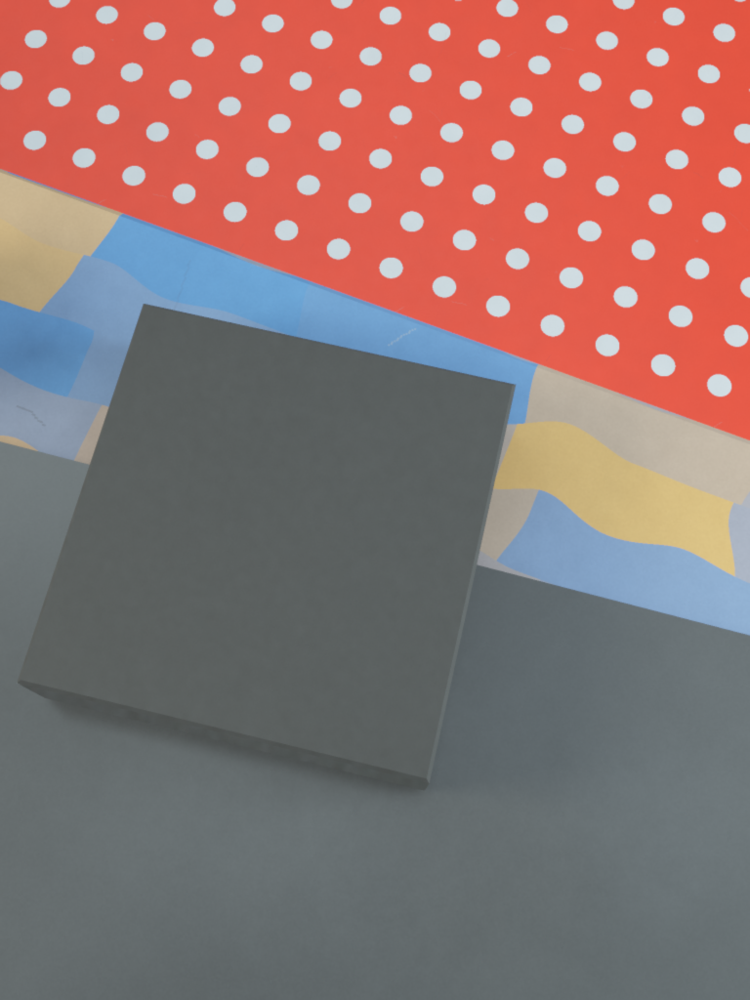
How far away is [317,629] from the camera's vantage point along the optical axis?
25.2 cm

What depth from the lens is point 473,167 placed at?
120.8 centimetres

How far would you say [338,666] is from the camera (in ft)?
0.82

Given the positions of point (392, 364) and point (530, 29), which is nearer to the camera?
point (392, 364)

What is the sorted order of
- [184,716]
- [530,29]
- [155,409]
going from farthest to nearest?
[530,29], [155,409], [184,716]

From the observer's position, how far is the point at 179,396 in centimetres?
26.9

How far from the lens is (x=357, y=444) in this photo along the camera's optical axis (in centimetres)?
26.5

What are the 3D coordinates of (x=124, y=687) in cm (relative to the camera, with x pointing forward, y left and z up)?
(24.8, 5.4, -4.0)

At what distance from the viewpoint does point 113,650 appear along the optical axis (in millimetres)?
250

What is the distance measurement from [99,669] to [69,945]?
0.205 ft

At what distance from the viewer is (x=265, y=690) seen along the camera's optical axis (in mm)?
248

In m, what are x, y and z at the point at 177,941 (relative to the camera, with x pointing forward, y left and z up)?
(0.255, 0.044, -0.097)

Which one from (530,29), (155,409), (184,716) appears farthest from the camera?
(530,29)

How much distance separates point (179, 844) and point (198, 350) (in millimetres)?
114

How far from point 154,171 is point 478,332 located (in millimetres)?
380

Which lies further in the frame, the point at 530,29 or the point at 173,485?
the point at 530,29

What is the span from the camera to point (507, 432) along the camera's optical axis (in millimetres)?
293

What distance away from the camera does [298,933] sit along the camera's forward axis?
10.06 inches

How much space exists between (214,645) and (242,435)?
49mm

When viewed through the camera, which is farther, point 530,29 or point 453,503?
point 530,29

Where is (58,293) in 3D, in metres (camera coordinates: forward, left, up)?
(0.305, 0.084, 0.054)

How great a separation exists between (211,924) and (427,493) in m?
0.11
